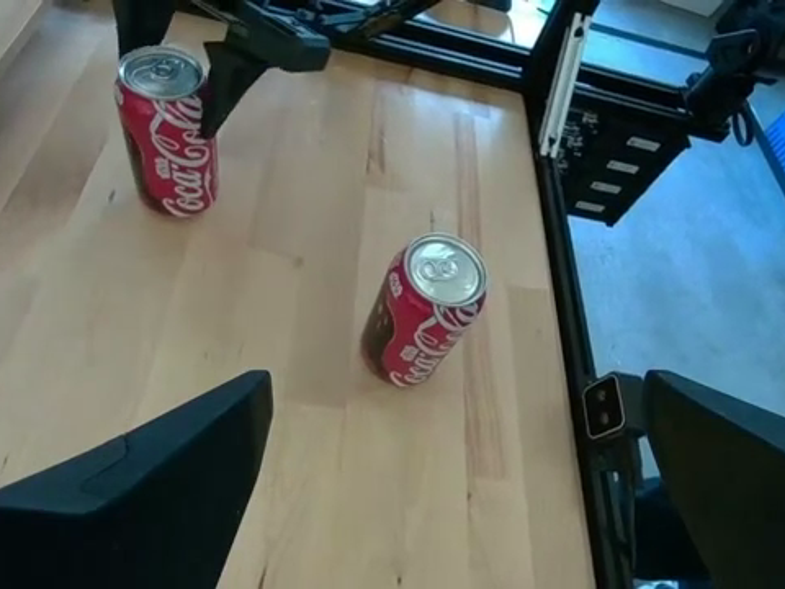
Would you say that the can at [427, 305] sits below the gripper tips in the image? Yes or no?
No.
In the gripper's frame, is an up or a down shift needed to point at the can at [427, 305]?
Down.
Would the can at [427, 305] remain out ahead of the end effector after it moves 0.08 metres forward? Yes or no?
Yes.
